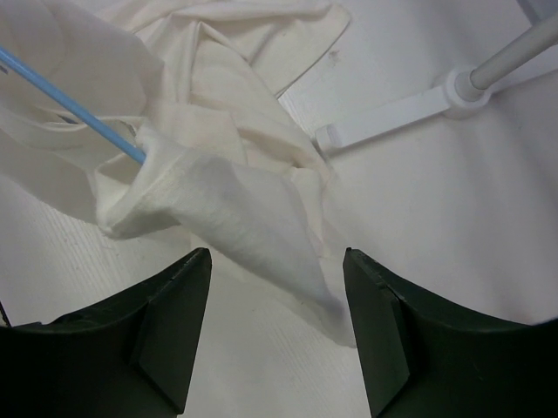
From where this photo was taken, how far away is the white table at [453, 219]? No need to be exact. 39 cm.
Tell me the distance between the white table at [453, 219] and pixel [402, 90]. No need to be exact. 16 cm.
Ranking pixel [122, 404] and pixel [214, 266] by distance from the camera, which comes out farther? Pixel [214, 266].
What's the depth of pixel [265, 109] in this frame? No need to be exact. 39 cm.
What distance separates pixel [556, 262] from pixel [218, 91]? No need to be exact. 44 cm.
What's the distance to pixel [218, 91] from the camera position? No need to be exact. 39 cm.
